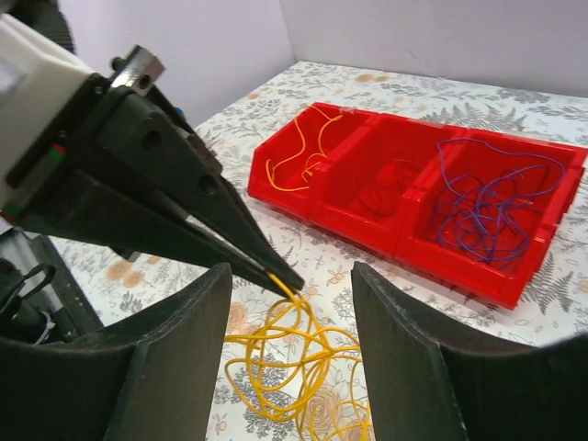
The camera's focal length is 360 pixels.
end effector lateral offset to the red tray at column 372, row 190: Right by 108 mm
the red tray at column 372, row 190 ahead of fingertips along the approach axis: 276 mm
